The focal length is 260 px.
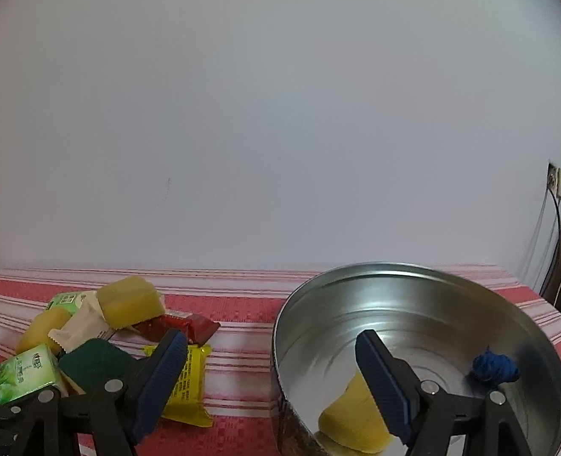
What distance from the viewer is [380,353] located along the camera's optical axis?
89 mm

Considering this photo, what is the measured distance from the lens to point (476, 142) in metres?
0.379

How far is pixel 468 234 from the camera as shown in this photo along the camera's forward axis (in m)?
0.450

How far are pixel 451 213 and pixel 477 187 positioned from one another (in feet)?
0.290

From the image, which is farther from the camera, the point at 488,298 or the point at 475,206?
the point at 475,206

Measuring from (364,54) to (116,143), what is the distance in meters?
0.376

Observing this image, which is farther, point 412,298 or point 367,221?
point 367,221

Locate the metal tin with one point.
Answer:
[539,352]

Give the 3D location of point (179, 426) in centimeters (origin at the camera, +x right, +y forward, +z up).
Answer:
(-7.8, 15.2, -15.3)

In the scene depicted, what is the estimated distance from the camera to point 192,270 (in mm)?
411

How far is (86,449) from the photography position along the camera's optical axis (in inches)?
4.12

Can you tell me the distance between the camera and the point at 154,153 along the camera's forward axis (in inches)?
13.02

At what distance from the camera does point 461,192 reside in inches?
16.20

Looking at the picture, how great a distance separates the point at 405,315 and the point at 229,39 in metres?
0.411

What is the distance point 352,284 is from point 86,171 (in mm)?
407

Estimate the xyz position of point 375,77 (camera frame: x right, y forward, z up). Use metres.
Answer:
(0.137, 0.320, 0.221)

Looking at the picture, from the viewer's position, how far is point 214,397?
7.37 inches

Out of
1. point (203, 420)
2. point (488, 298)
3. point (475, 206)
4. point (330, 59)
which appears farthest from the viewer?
point (475, 206)
